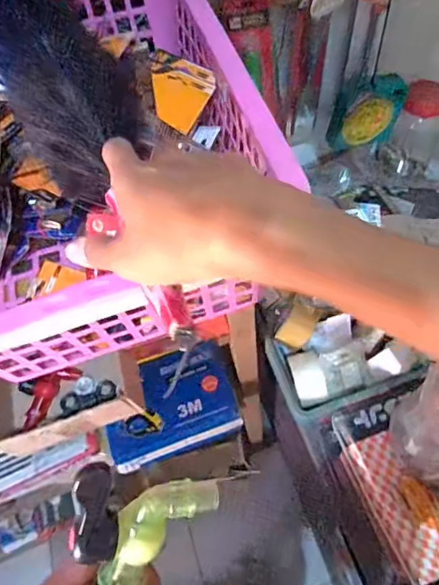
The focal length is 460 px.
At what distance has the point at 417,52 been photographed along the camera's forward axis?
34.00 inches

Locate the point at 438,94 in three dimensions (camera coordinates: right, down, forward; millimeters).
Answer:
(420, -379, 848)

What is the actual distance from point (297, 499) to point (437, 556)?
757 millimetres

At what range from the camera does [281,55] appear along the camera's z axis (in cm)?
74.0

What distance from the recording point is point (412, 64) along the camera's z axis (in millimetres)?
891

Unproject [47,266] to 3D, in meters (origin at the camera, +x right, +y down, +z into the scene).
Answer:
(-0.168, -0.026, 0.460)

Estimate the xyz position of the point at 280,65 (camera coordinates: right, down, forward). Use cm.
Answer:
(10.3, -38.1, 75.3)

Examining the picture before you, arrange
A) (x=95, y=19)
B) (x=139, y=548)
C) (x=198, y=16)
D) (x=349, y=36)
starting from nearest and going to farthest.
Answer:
(x=139, y=548)
(x=198, y=16)
(x=95, y=19)
(x=349, y=36)

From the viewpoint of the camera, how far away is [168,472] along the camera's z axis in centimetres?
130.5

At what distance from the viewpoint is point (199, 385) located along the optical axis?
87.0 cm

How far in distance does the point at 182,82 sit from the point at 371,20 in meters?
0.433

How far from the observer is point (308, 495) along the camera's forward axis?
132.0 cm

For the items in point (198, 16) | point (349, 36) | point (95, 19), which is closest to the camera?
point (198, 16)

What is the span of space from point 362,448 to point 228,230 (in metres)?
0.583

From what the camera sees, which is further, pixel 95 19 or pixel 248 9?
pixel 248 9

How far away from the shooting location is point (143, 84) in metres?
0.459

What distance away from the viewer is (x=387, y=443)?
2.250ft

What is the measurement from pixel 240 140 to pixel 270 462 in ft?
3.892

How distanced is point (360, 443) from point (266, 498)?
0.768 m

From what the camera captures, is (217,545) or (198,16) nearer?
(198,16)

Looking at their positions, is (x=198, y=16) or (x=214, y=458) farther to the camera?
(x=214, y=458)

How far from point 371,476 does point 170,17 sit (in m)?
0.659

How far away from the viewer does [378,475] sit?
67.6 centimetres
